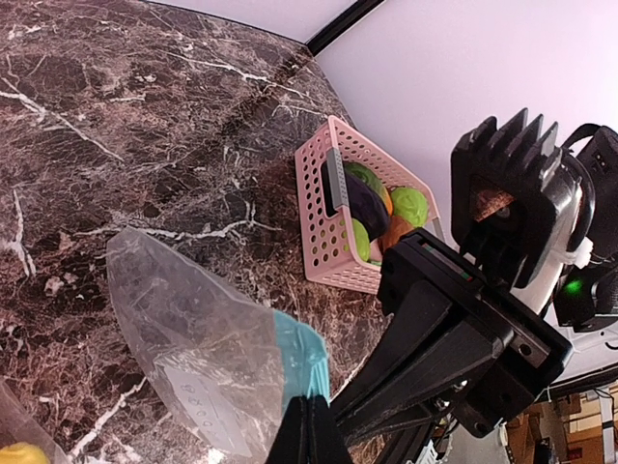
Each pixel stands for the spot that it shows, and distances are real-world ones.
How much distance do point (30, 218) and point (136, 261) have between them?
9.5cm

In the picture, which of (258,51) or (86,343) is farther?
(258,51)

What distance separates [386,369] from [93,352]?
20.3 cm

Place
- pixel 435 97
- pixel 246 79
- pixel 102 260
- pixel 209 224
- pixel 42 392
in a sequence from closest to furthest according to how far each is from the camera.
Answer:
pixel 42 392 → pixel 102 260 → pixel 209 224 → pixel 246 79 → pixel 435 97

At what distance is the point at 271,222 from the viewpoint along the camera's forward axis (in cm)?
38.1

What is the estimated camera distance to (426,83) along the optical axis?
635 mm

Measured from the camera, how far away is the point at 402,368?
0.12 meters

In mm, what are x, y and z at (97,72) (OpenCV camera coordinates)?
(-217, -171, 278)

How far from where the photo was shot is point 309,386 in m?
0.09

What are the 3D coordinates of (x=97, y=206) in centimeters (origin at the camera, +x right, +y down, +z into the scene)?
(-17.0, -2.3, 24.0)

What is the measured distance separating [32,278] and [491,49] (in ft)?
2.60

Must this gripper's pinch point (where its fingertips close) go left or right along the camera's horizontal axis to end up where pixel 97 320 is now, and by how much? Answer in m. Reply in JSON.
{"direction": "left", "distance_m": 0.153}

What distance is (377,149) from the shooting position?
1.575ft

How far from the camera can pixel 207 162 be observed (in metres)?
0.35

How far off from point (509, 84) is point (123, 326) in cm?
73.6

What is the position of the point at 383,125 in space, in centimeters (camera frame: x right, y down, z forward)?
(19.0, -24.8, 71.7)

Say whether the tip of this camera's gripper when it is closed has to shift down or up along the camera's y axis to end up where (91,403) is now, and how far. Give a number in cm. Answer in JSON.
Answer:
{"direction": "down", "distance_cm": 6.5}

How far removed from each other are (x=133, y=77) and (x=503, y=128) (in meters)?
0.37

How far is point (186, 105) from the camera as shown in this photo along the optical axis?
1.167 ft

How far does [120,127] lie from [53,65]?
0.11m

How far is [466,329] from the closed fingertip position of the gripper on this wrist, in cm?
6.6

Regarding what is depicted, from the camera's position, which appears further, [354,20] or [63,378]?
[354,20]

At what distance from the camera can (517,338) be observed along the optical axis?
0.11 metres

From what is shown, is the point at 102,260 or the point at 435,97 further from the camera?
the point at 435,97

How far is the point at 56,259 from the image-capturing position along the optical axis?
0.20 meters

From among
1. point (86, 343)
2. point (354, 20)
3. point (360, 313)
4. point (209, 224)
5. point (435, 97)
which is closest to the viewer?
point (86, 343)

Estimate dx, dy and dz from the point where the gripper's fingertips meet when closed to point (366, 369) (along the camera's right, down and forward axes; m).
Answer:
(0.022, -0.003, 0.024)
